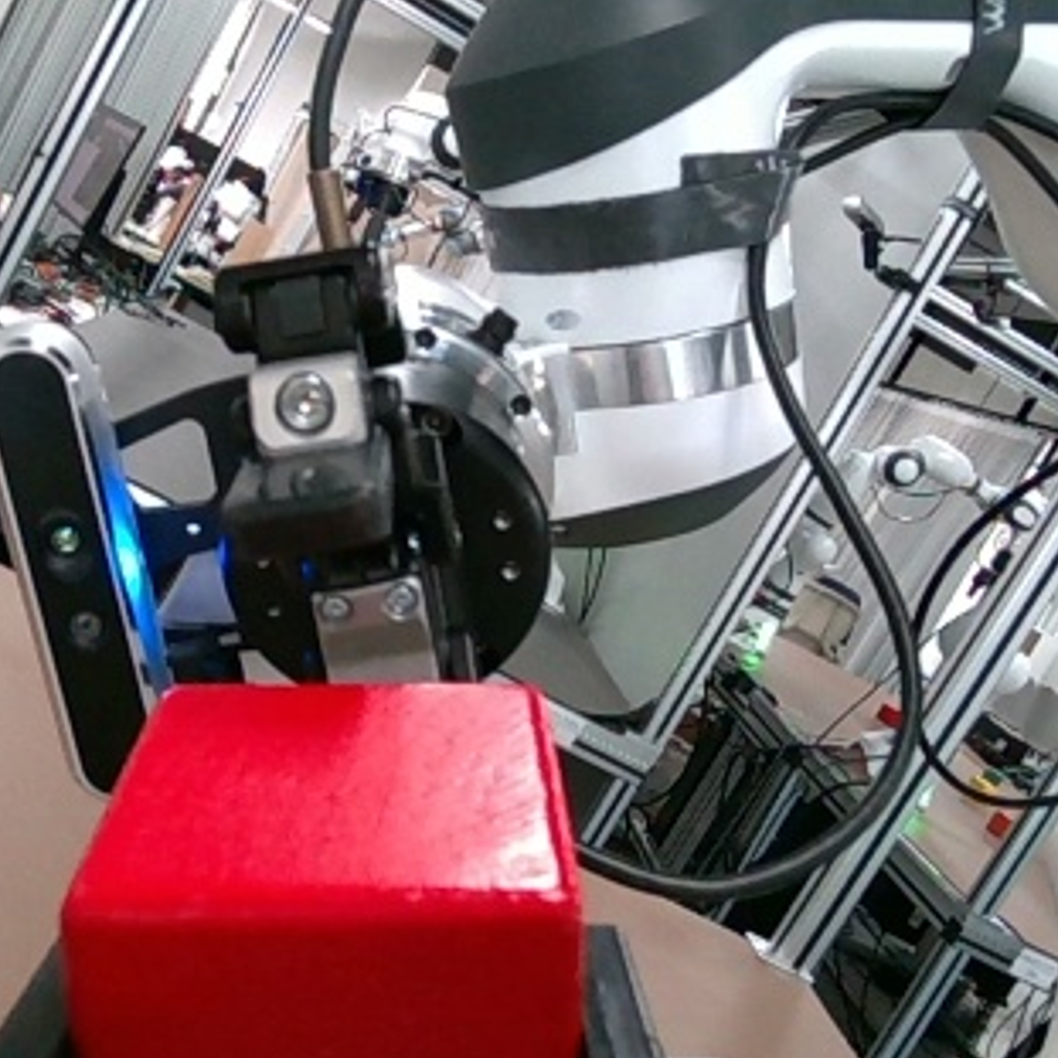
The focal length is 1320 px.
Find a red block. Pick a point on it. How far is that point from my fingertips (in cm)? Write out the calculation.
Where the fingertips would meet: at (339, 993), depth ≈ 16.4 cm
Red block: at (324, 937), depth ≈ 12.5 cm
Forward = object depth - fingertip depth = 12.5 - 16.4 = -3.9 cm
Right of the fingertips ≈ 0.1 cm
Down from the fingertips ≈ -2.0 cm
Straight-line distance = sqrt(forward^2 + right^2 + down^2) = sqrt((-3.9)^2 + 0.1^2 + (-2.0)^2) = 4.4 cm
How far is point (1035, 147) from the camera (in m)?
0.445
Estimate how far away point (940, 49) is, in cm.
41.4
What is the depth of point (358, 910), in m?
0.125
